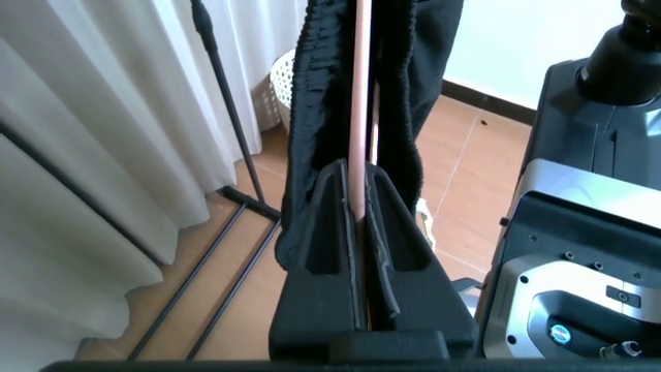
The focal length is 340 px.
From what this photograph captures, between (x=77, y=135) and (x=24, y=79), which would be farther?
(x=77, y=135)

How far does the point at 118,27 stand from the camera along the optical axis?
26.83 inches

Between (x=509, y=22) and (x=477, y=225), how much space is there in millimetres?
784

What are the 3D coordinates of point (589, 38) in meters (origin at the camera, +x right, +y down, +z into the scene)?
(0.929, -0.524, 1.175)

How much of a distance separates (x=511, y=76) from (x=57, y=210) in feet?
5.351

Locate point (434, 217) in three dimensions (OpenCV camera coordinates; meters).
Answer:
(0.416, 0.118, 1.296)

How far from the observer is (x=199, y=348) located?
1.033m

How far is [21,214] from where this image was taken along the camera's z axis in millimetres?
694

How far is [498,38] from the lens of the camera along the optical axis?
1330 millimetres

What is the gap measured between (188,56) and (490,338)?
893 mm

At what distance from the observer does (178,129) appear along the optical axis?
3.220 ft

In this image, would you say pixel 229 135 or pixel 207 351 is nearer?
pixel 207 351

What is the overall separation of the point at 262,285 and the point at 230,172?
0.456 m

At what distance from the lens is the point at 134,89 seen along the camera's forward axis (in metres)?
0.791

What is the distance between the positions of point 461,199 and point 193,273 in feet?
3.432

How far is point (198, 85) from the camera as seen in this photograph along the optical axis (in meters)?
0.941

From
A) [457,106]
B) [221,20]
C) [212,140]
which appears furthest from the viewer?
[457,106]

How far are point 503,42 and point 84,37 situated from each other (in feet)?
4.575

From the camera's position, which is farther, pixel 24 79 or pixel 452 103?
pixel 452 103

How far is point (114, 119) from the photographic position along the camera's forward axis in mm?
761

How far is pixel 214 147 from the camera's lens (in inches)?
44.55

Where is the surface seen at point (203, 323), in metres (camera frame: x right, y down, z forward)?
(-0.393, 0.440, 1.075)

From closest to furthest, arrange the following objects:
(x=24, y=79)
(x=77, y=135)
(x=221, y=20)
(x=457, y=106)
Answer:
1. (x=24, y=79)
2. (x=77, y=135)
3. (x=221, y=20)
4. (x=457, y=106)
